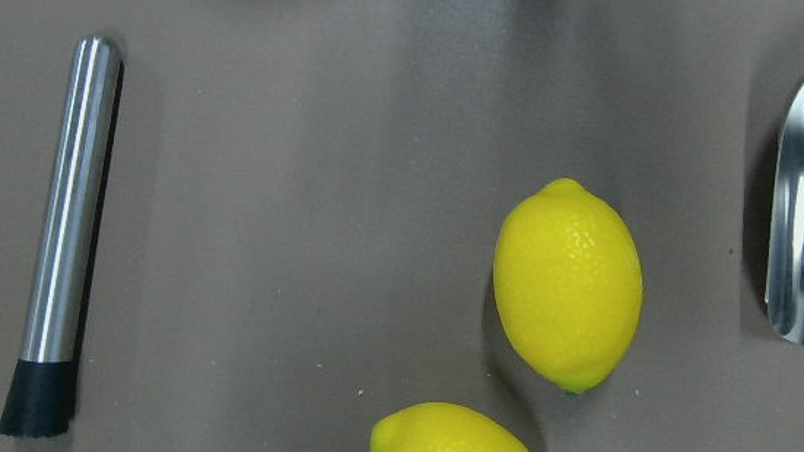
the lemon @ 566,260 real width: 7.2 centimetres
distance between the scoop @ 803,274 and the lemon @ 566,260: 13.0 centimetres
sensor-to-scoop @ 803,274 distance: 32.0 centimetres
